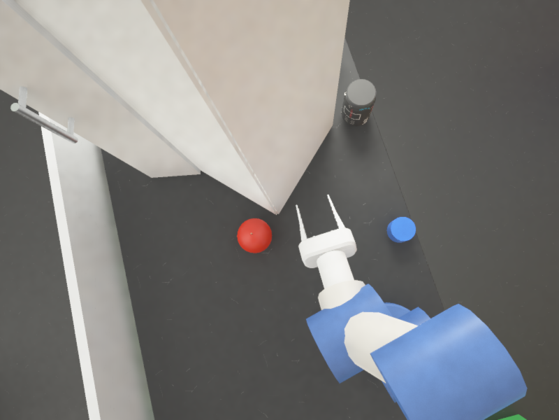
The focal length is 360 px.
The distance separating the cylinder @ (401, 229) and the jar @ (358, 102) is roughly 28 centimetres.
The image puts the cylinder @ (401, 229) at a depth of 74 centimetres.
Weighing the surface at (122, 124) against the jar @ (358, 102) for camera distance, the nearer is the surface at (122, 124).
The distance from the camera to the surface at (319, 367) is 75 centimetres.
Straight-line distance, the surface at (427, 332) to the surface at (504, 280): 147 centimetres.
